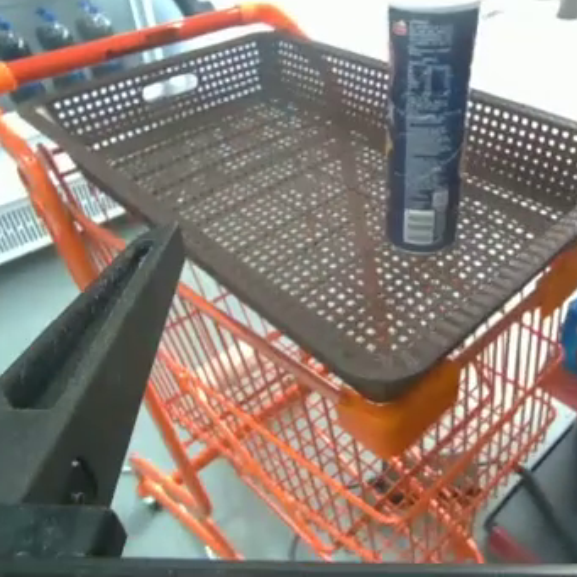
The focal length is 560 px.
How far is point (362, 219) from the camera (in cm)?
54.9
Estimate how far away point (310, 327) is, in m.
0.34
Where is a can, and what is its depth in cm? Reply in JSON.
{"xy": [432, 29], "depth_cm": 37.1}
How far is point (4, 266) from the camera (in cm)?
166.2
